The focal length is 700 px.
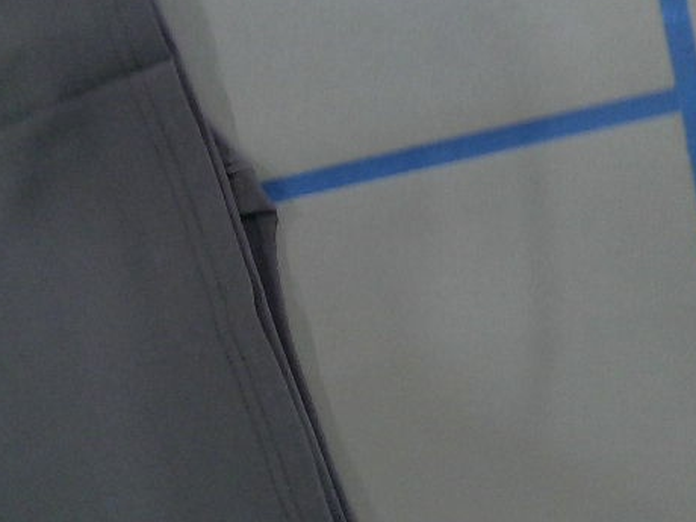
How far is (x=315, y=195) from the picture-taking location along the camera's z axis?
28.8cm

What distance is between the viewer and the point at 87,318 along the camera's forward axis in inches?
11.77

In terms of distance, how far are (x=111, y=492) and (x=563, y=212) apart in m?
0.226

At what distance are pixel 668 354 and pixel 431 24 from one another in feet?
0.526

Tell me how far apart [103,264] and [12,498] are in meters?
0.116

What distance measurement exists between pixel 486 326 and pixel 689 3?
0.476 feet

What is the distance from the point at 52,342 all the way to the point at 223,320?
0.078 metres

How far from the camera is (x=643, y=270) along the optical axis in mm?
279

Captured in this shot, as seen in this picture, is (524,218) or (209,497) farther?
(209,497)

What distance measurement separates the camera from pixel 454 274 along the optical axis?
0.286 metres

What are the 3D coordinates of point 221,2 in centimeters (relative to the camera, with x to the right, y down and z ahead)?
(-5.2, -10.6, 28.5)

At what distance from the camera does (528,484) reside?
29.1cm

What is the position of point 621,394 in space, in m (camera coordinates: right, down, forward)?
(0.109, 0.053, 0.284)

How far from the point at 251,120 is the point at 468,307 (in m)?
0.118

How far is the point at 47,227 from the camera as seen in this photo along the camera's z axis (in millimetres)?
296

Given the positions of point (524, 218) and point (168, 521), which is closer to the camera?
point (524, 218)

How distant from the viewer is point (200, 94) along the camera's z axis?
0.946ft

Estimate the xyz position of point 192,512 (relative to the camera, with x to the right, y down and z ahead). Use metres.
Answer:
(-0.067, 0.109, 0.303)

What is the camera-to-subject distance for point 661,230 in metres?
0.277

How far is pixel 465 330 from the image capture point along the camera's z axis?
0.287m
